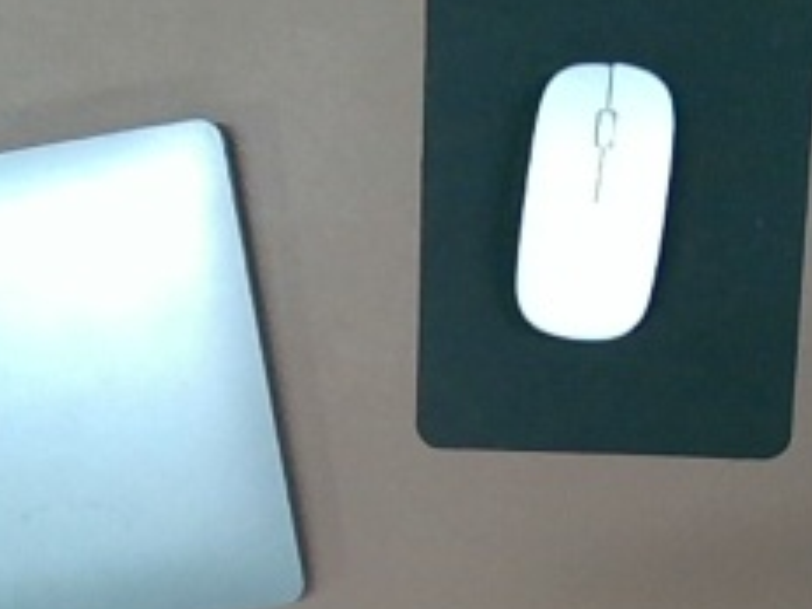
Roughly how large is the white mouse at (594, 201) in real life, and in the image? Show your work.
Physical size ≈ 11.3 cm
Endpoints: (579, 341), (610, 63)
Size in the image = √((610 − 579)² + (341 − 63)²) = 280 px
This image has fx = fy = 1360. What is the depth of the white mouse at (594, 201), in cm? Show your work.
Distance = focal length × physical size / size in the image = 1360 × 11.3 / 280 = 54.9 cm
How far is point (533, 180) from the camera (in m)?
0.554
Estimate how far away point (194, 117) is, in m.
0.575
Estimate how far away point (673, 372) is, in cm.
59.4
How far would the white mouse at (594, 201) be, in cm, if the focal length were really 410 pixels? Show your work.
Distance = focal length × physical size / size in the image = 410 × 11.3 / 280 = 16.5 cm
